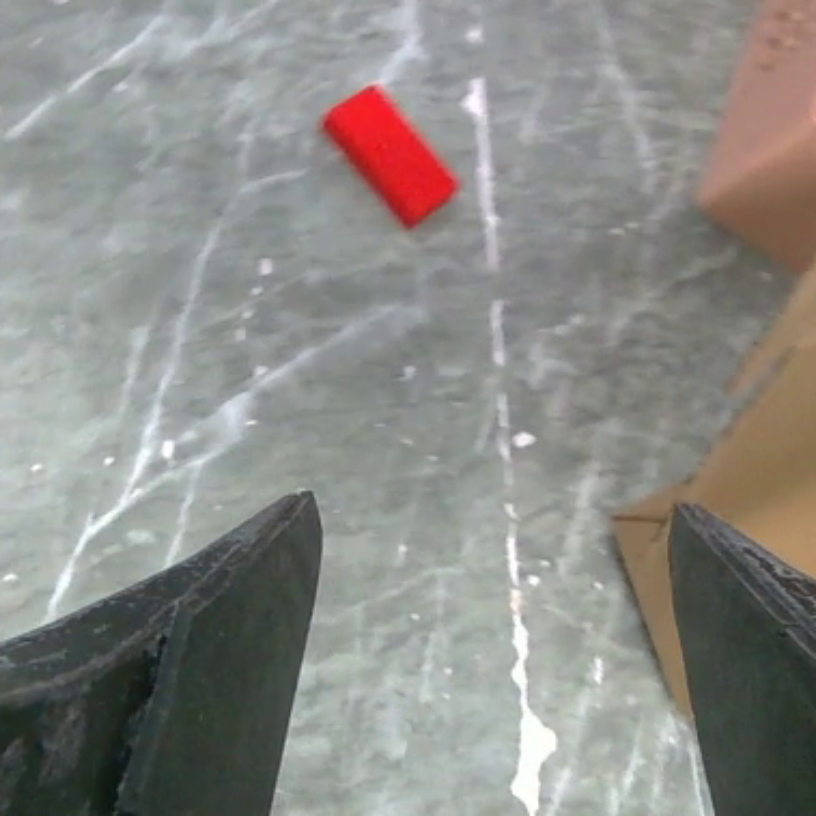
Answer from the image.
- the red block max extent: 58 millimeters
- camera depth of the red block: 355 millimeters
